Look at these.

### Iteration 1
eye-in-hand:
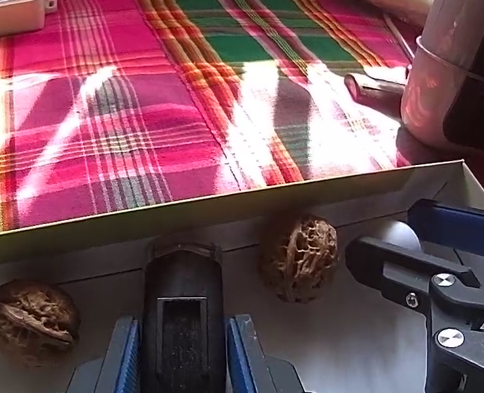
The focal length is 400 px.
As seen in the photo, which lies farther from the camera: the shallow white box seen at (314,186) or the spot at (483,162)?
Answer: The spot at (483,162)
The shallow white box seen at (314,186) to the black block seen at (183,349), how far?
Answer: 7.2 cm

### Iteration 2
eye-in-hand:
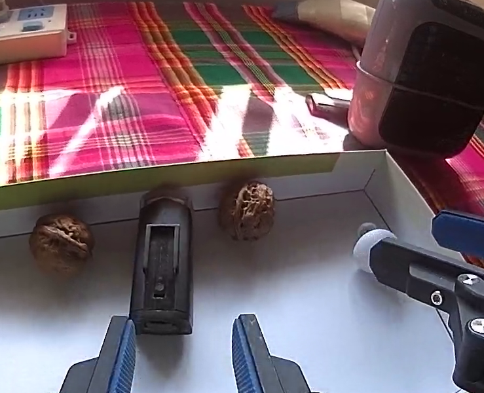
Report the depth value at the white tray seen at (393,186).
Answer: 23.7 cm
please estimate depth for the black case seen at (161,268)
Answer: 16.5 cm
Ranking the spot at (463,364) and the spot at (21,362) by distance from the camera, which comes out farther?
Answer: The spot at (21,362)
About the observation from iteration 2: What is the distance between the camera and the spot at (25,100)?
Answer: 25.5 cm
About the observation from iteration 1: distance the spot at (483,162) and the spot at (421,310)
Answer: 18.2 cm
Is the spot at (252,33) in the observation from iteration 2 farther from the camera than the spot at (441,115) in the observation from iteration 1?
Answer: Yes
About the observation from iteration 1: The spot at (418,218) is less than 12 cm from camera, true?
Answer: No
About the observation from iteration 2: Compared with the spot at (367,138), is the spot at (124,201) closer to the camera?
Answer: Yes
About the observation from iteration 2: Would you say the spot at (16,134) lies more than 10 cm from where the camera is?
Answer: Yes
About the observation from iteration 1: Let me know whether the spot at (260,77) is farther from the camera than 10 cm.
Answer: Yes
